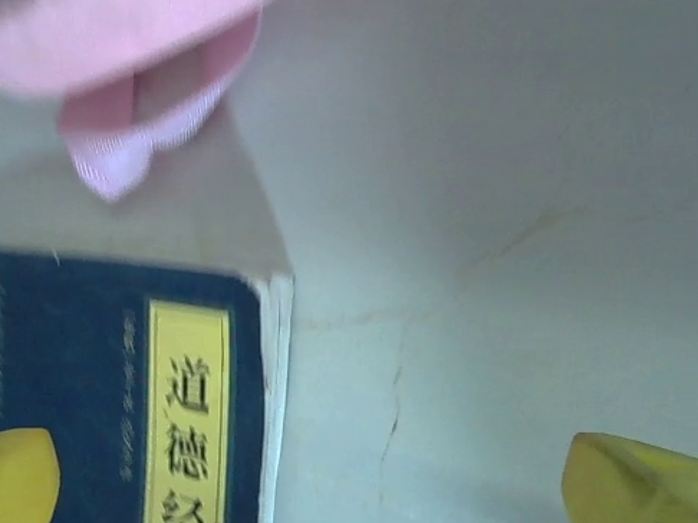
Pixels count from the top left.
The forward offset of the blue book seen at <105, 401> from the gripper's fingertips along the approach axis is 3 inches.
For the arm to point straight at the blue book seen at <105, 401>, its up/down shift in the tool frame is 2 inches down.
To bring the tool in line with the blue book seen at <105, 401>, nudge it left.
